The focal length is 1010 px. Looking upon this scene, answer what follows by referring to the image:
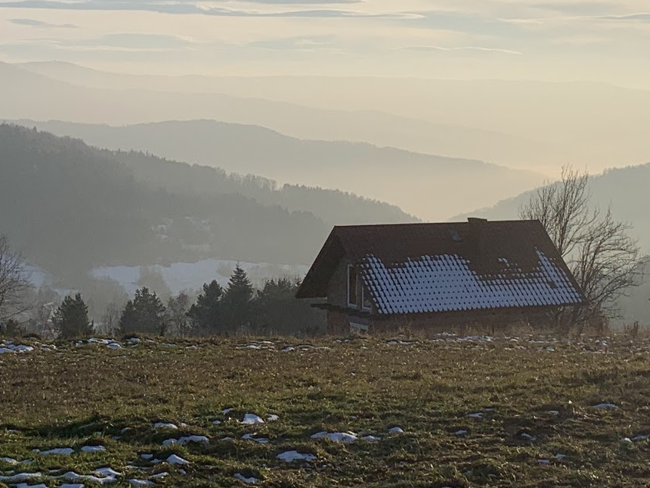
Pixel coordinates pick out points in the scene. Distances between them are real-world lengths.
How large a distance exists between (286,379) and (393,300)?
2075cm

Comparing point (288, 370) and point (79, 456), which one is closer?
point (79, 456)

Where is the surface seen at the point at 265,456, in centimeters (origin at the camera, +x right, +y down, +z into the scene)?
(-66, 230, 1113)

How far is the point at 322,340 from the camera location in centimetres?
2652

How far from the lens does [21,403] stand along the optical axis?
590 inches

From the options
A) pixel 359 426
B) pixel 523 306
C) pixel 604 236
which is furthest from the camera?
pixel 604 236

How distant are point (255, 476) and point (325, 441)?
1.56 metres

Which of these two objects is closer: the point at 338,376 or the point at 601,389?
the point at 601,389

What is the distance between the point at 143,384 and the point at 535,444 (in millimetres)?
7585

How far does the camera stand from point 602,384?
15.1 meters

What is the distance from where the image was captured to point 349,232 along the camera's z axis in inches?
1564

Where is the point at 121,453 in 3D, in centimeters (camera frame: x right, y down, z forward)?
(-226, 232, 1122)

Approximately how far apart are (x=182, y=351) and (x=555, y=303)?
20.3m

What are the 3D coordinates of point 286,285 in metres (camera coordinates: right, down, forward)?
(-2.22, 2.38, 58.48)

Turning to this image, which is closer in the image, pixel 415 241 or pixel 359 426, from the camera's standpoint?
pixel 359 426

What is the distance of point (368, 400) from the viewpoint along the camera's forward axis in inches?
563

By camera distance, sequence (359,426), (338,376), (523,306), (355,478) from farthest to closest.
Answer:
(523,306) → (338,376) → (359,426) → (355,478)

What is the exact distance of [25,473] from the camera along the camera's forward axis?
1019cm

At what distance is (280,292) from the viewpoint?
2233 inches

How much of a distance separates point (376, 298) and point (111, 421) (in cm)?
2504

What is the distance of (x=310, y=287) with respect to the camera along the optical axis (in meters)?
41.9

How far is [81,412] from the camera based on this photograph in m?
13.8

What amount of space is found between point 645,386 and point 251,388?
19.0 ft
